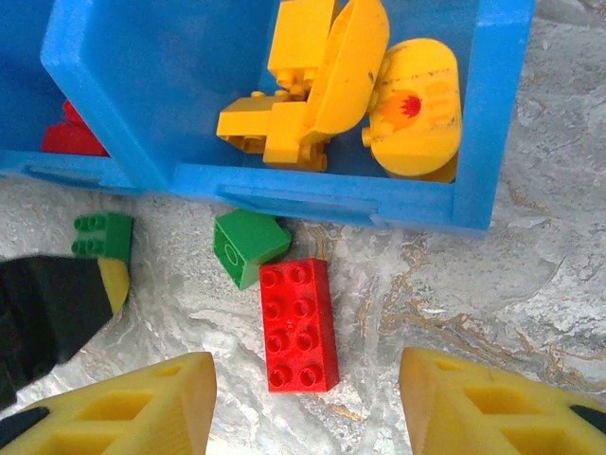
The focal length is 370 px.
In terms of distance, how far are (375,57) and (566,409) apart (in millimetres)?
139

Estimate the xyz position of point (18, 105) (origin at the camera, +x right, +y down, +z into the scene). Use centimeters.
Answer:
(-19.6, -8.4, 25.1)

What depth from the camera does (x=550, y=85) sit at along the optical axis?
17.1 cm

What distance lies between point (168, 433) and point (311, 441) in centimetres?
14.8

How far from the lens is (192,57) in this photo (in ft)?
0.588

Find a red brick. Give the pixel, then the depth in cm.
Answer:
(297, 323), 18.4 cm

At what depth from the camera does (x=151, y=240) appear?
0.832 ft

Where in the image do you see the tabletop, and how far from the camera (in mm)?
(492, 303), 167 mm

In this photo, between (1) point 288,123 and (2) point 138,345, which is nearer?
(1) point 288,123

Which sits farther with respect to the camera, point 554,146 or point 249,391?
point 249,391

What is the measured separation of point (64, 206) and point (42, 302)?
0.140 metres

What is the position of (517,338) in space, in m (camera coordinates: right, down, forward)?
(0.094, 0.049, 0.161)

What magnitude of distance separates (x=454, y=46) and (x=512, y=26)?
4.93 inches

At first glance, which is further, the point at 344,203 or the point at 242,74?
the point at 242,74

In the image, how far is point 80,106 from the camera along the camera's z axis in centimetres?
15.0

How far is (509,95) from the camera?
0.088 metres

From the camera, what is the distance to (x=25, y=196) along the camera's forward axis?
318mm

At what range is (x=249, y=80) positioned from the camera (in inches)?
8.72

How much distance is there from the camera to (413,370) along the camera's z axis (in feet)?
0.275
